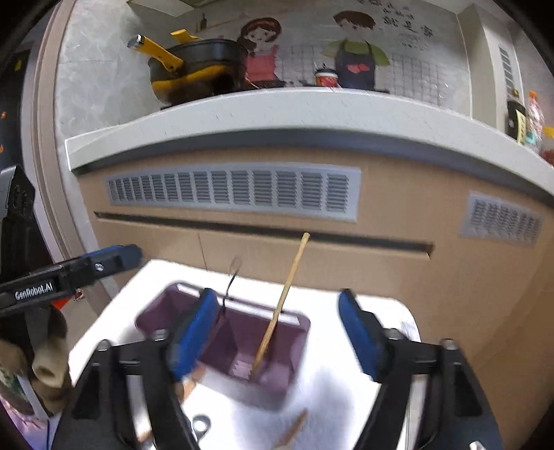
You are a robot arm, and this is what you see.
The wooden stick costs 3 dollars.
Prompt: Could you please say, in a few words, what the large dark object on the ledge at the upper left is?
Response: A black wok

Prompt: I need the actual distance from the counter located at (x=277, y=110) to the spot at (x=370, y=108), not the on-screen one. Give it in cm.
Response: 11.9

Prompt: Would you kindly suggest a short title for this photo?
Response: Gripper above a utensil bin

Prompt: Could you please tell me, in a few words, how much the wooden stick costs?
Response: 3 dollars

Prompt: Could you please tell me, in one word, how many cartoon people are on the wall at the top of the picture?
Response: Two

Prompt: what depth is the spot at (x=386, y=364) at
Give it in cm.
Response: 6.4

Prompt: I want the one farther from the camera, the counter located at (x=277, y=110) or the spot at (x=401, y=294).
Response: spot at (x=401, y=294)

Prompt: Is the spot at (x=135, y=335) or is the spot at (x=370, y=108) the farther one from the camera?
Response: spot at (x=135, y=335)

